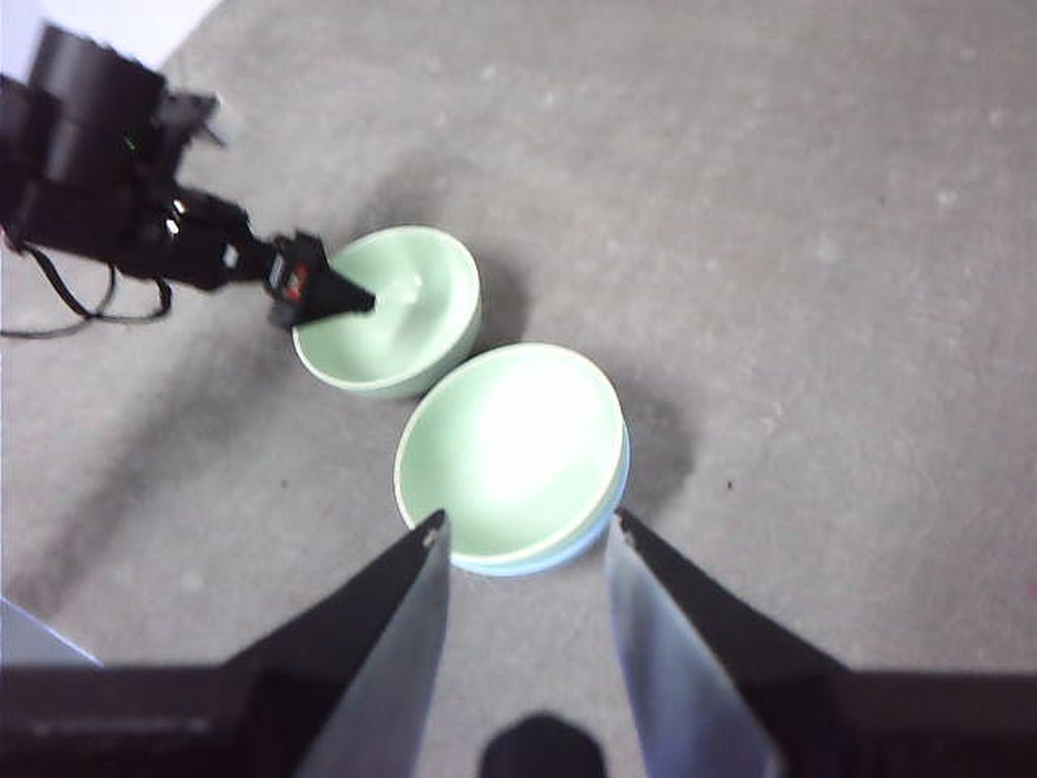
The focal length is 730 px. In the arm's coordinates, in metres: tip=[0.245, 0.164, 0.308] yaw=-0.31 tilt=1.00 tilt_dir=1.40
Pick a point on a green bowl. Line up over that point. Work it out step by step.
Green bowl: at (394, 349)
Spot straight below the gripper: (647, 767)
Error right in the image ≈ -0.160 m
Error up in the image ≈ 0.272 m
Image right, in the arm's axes = (cos(yaw), sin(yaw)) = (cos(-0.31), sin(-0.31)) = (0.952, -0.305)
Image up, in the arm's axes = (-sin(yaw), cos(yaw)) = (0.305, 0.952)
Move = error right · image right + error up · image up = -0.160 · (0.952, -0.305) + 0.272 · (0.305, 0.952) = (-0.069, 0.308) m
New position = tip + move = (0.245, 0.164) + (-0.069, 0.308) = (0.176, 0.472) m
Length of the move = √((-0.069)² + 0.308²) = 0.316 m
Lined up already (within 0.02 m)? 0.316 ≥ 0.02, so no
